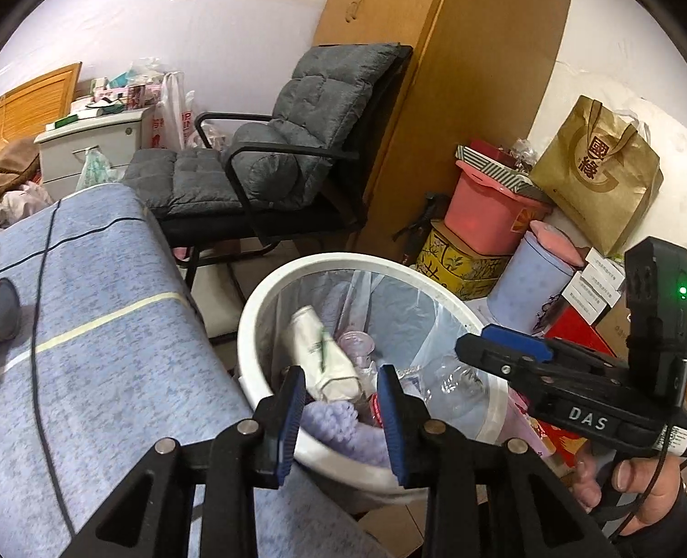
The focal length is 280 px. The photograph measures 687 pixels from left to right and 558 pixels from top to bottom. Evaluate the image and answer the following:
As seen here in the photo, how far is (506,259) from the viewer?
0.77 meters

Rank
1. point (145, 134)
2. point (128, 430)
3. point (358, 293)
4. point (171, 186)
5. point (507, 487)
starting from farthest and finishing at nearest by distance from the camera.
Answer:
point (145, 134) → point (171, 186) → point (358, 293) → point (128, 430) → point (507, 487)

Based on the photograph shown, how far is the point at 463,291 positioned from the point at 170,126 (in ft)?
3.88

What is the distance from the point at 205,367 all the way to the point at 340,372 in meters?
0.12

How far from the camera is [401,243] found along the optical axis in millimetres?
856

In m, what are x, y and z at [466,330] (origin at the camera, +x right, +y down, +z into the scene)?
(0.134, 0.054, 0.283)

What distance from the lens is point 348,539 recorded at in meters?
0.10

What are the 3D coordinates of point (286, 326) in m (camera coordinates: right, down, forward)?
(-0.058, 0.048, 0.282)

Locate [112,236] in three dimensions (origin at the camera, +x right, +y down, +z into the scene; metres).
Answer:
(-0.251, -0.053, 0.229)

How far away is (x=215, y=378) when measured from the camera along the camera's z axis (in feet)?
0.53

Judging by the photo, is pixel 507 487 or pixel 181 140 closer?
pixel 507 487

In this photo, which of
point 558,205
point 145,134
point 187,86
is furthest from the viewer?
point 187,86

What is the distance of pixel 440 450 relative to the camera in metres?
0.06

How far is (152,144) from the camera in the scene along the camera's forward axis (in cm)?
80.8

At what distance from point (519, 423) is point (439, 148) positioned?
0.82 m

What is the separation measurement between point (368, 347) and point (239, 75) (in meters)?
1.26

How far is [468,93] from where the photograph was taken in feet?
1.87

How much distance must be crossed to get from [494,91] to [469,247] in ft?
1.59

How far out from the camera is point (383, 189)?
2.285 ft

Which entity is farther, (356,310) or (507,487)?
(356,310)

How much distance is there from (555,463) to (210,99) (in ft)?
6.17

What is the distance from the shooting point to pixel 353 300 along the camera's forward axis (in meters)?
0.33

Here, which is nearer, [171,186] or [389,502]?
[389,502]
